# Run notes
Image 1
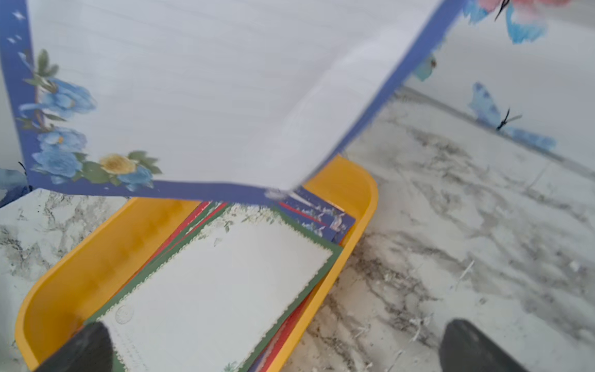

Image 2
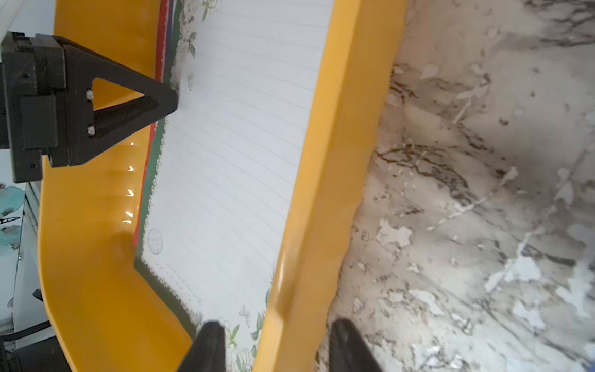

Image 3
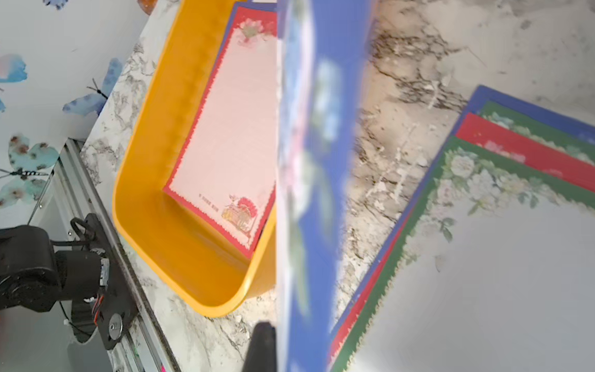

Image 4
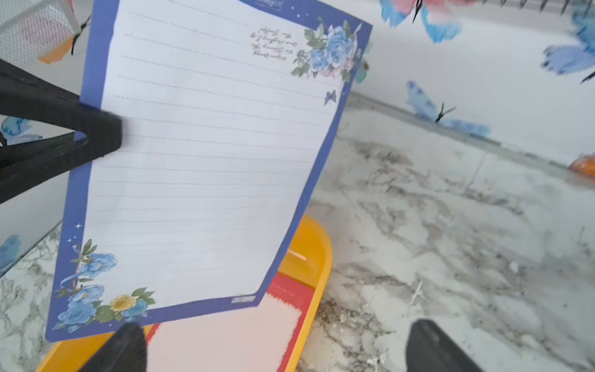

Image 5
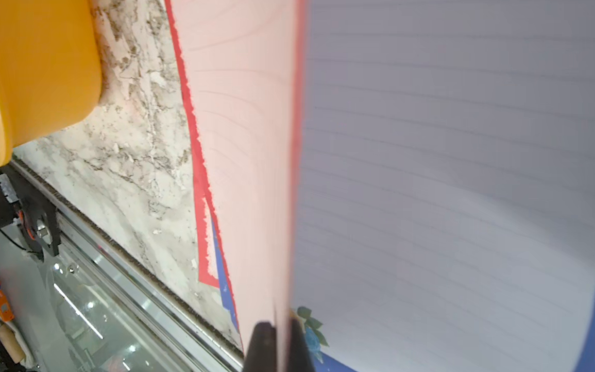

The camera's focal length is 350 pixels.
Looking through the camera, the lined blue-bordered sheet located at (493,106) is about 4.5 inches away.
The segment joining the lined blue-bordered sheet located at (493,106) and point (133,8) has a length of 7.4 inches.
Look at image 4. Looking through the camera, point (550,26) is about 15.5 inches away.
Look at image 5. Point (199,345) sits 11.3 inches from the camera.
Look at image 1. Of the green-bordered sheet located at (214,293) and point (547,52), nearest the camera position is the green-bordered sheet located at (214,293).
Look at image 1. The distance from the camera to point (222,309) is 15.5 inches.
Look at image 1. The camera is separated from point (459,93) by 23.8 inches.
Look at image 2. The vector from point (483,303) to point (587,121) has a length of 2.8 inches.
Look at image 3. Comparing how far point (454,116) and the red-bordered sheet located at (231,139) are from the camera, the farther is the red-bordered sheet located at (231,139).
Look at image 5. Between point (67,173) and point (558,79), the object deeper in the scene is point (67,173).
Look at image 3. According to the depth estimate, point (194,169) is 17.0 inches from the camera.
